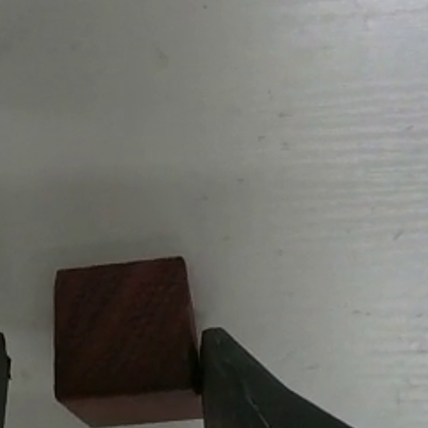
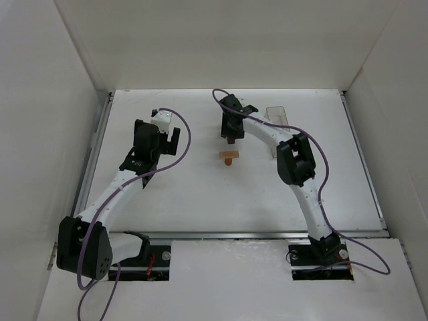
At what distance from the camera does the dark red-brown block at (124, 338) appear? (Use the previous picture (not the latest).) Approximately 14.5 centimetres
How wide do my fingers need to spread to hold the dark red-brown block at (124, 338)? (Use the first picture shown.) Approximately 3.0 centimetres
